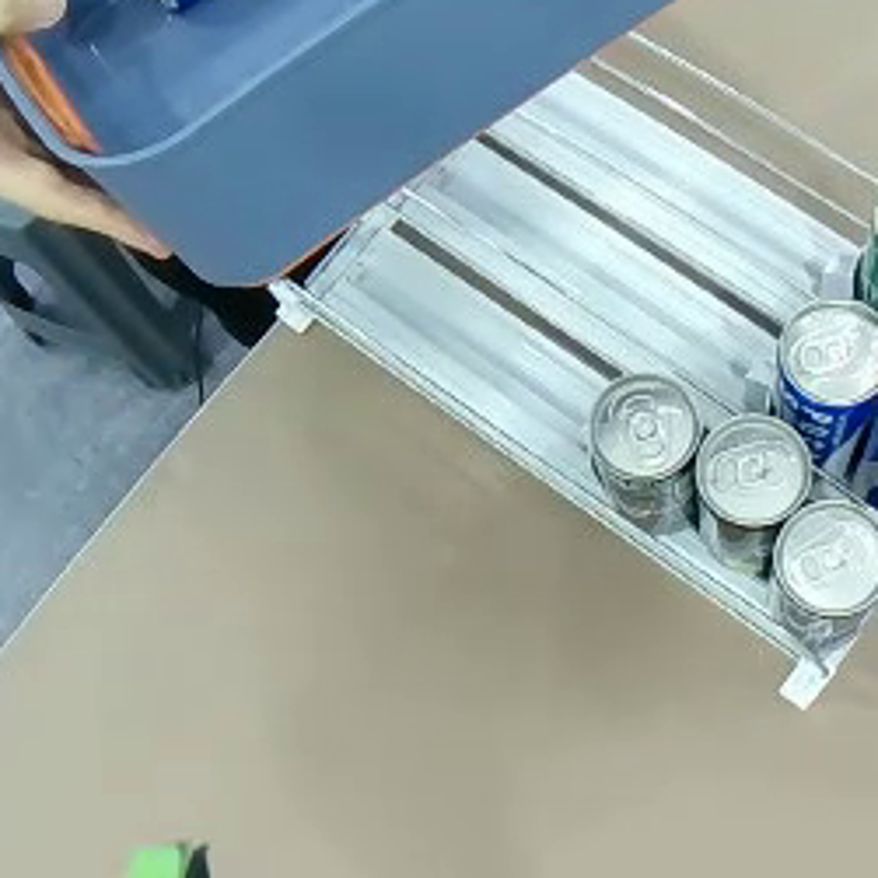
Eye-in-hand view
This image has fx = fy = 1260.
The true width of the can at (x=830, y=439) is 5 cm.
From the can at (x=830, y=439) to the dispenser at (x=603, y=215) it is 23 cm.
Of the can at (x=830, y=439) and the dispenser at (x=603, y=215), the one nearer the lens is the can.
